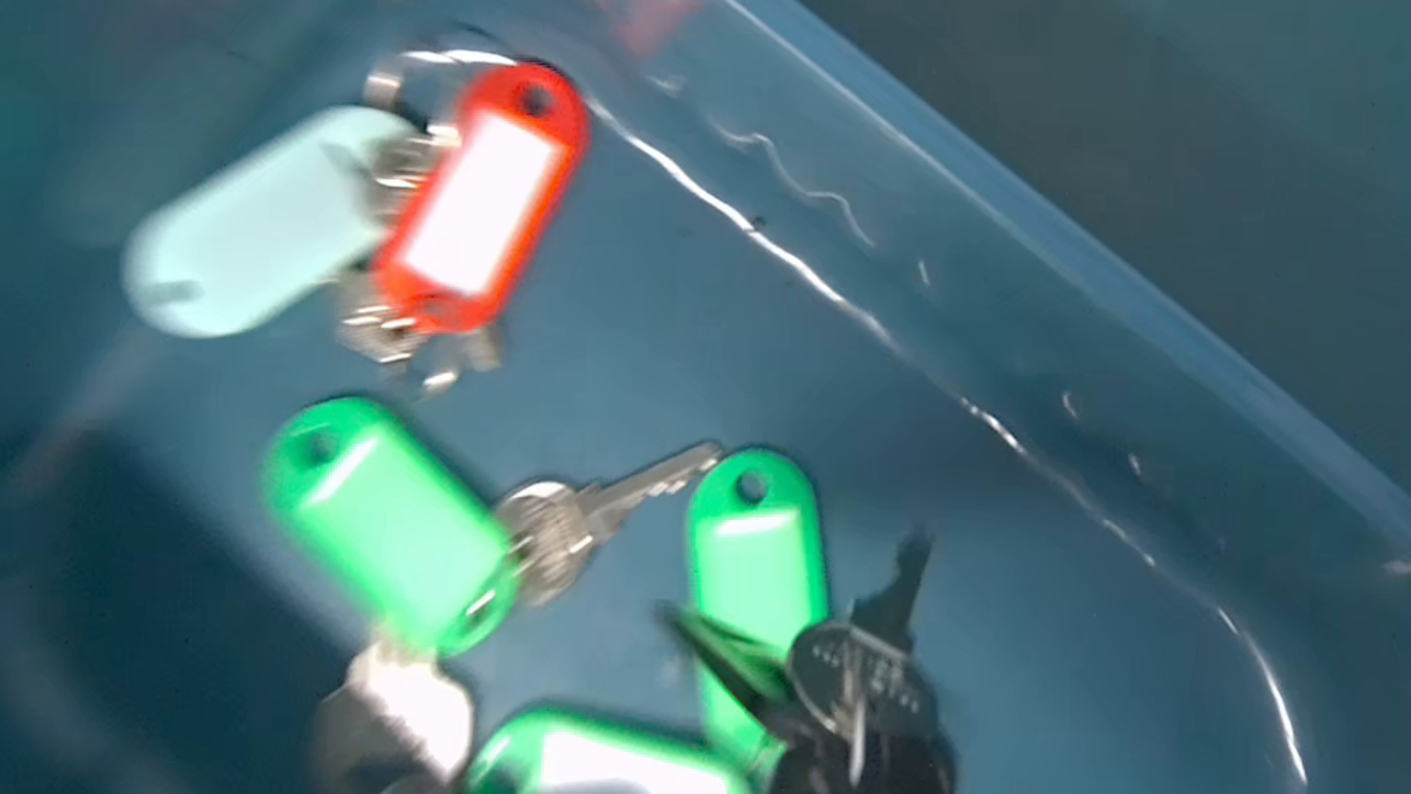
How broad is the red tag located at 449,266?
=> ~0.021 m.
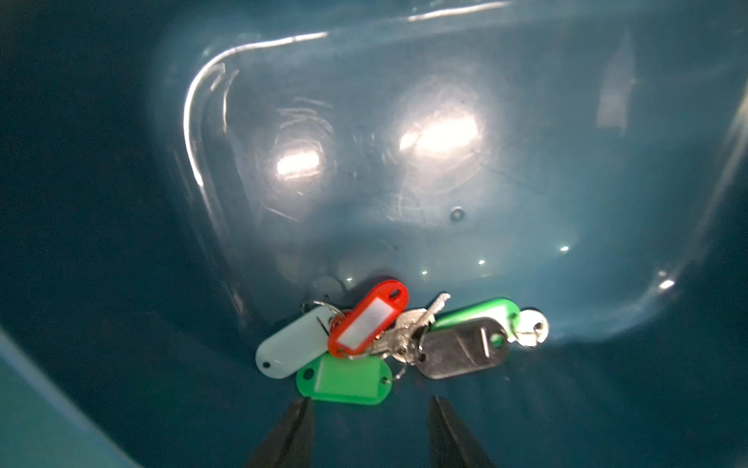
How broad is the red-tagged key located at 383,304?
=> ~0.018 m.
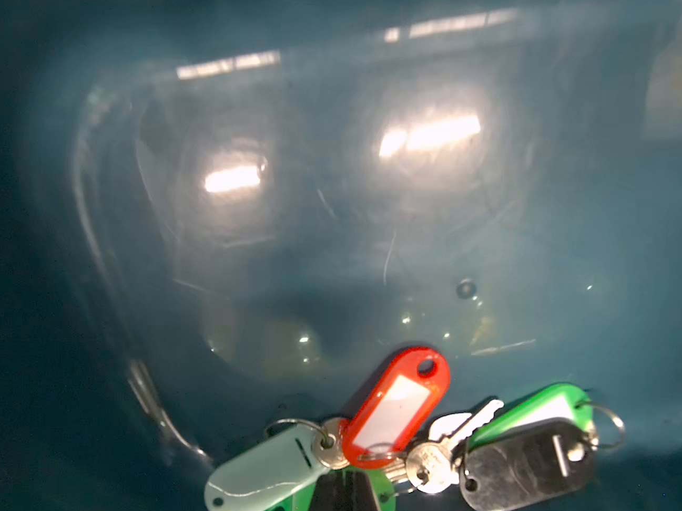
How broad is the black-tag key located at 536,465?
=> ~0.026 m.
